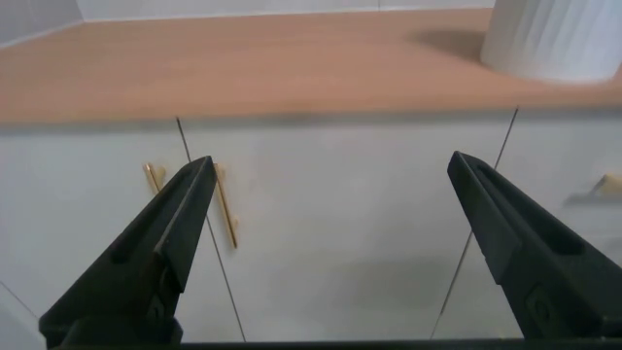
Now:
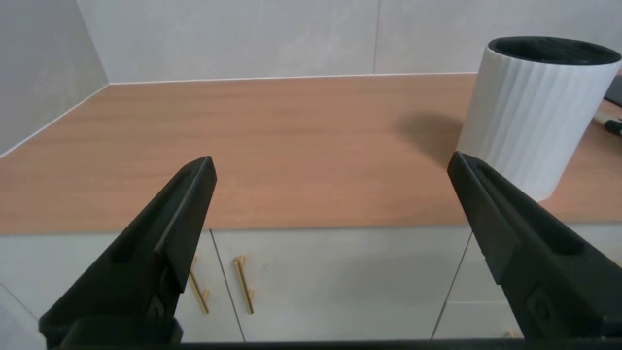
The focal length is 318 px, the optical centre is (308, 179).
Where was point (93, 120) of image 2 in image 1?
[58, 41]
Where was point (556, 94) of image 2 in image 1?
out of view
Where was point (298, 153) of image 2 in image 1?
[294, 53]
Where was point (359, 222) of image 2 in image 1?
[370, 97]
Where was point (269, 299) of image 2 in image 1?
[258, 230]
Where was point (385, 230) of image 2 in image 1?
[403, 115]
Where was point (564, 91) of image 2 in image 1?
out of view
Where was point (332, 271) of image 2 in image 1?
[336, 184]
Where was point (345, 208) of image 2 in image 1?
[352, 85]
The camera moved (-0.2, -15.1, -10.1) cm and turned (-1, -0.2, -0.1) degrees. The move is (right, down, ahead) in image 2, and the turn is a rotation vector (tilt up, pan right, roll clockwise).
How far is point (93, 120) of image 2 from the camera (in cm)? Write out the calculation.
Match in image 1: (58, 41)
Lens distortion: small
Without the rotation = (58, 41) rotated by (1, 0.2, 0.1) degrees = (58, 34)
Parallax in y = 34 − 120 = -86 px
Pixels from centre = 34 − 179 = -145 px
Depth = (focal length × move down − pixels from centre × move ahead) / parallax = (318 × (-15.1) − (-145) × (-10.1)) / (-86) = (-4801.8 − 1464.5) / (-86) = -6266.3 / (-86) = 72.9 cm
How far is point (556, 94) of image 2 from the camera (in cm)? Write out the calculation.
Match in image 1: out of view, so can't triangulate
Depth by eye ≈ 35.7 cm
